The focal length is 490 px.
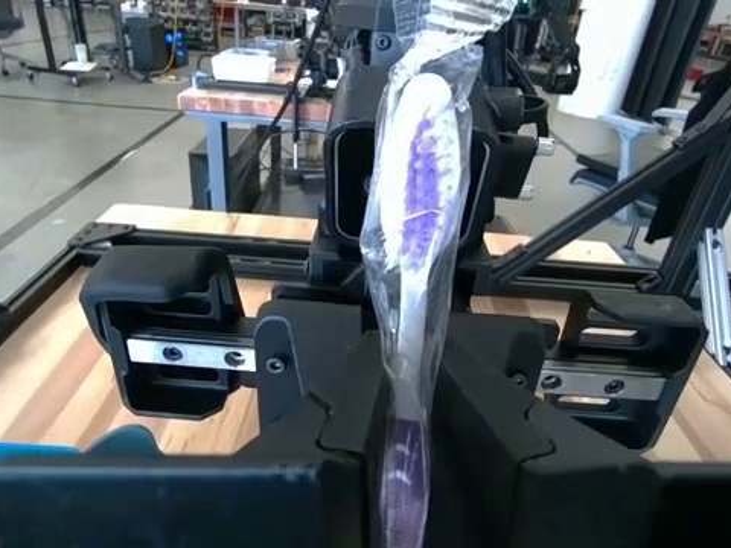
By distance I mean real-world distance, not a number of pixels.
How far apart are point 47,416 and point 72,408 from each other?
0.018 metres

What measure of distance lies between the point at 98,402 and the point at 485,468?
42.8 centimetres

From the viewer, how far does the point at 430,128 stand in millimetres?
91

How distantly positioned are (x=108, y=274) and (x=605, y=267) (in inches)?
25.35

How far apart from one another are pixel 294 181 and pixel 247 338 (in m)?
2.610

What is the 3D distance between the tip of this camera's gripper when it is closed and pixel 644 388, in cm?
9.3

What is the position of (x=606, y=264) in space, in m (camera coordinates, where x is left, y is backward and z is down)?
(-0.325, -0.663, -0.013)

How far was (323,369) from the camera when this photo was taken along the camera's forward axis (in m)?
0.135

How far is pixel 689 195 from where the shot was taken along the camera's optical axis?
57.2cm

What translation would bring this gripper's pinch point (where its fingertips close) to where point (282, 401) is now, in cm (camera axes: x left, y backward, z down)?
(3.3, -3.0, 1.6)

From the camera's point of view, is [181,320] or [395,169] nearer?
[395,169]

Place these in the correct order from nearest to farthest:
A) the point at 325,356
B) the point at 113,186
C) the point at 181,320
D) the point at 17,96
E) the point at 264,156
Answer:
1. the point at 325,356
2. the point at 181,320
3. the point at 264,156
4. the point at 113,186
5. the point at 17,96

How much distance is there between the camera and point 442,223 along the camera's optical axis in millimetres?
91

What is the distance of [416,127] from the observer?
91 millimetres

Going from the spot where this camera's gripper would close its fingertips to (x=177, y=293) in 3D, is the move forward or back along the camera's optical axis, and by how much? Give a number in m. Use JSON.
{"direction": "forward", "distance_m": 0.039}

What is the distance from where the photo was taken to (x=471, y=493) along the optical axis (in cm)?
7.8

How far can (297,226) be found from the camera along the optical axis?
72.2 centimetres

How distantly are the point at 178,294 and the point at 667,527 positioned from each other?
138 millimetres

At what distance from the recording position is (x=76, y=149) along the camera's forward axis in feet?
11.799

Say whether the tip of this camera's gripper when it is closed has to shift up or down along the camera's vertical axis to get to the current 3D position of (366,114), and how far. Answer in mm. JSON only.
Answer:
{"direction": "up", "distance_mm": 66}

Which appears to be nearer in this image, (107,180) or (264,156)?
(264,156)

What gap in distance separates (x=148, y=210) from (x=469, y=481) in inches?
29.25

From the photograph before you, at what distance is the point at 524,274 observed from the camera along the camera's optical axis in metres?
0.630

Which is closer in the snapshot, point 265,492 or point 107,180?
point 265,492

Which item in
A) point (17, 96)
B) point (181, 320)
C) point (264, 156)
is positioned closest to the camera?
point (181, 320)

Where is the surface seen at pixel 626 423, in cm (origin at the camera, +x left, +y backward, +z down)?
(-8.9, -16.6, 5.1)

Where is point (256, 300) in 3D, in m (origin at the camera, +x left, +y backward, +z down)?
(0.124, -0.561, 0.030)
